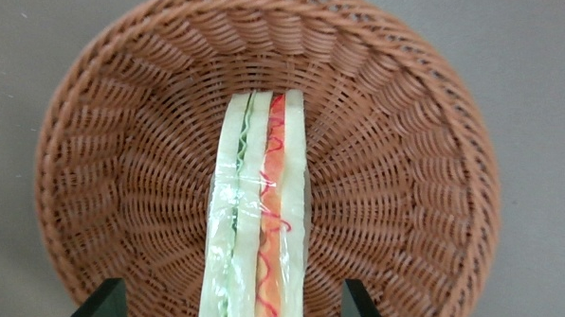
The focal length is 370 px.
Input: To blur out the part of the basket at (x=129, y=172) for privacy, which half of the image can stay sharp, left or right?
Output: right
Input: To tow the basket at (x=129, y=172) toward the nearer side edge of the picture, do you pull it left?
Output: yes
